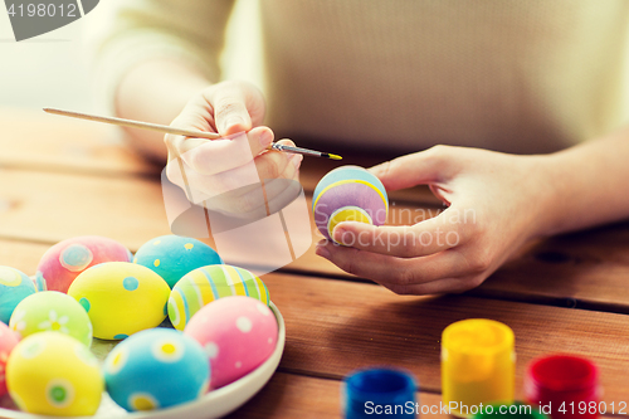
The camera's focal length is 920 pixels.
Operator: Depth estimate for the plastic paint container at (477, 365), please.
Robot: approximately 432 mm
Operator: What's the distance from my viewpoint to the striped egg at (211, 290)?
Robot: approximately 507 mm
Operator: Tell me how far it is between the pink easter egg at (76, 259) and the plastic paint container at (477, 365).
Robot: approximately 246 mm
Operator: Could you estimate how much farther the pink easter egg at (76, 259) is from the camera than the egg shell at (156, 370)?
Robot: approximately 108 mm
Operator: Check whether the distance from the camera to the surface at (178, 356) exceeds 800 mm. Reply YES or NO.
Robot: NO
